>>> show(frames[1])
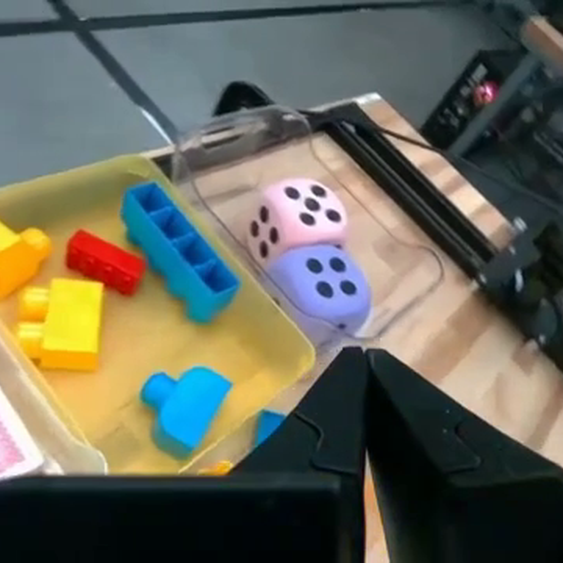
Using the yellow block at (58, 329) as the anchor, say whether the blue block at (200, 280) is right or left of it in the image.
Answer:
right
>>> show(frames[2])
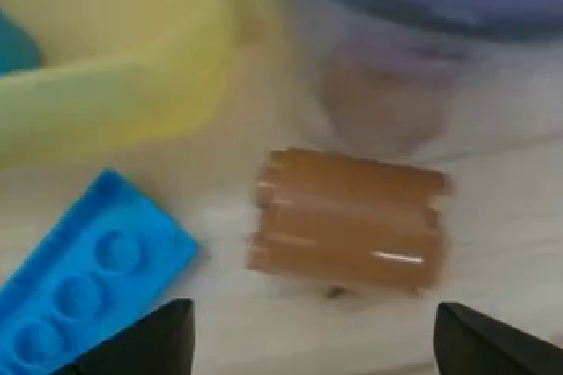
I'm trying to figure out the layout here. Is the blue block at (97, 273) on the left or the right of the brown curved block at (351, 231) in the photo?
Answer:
left
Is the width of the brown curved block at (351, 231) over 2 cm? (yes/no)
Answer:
yes
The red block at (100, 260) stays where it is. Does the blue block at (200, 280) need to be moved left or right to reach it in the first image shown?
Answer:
left
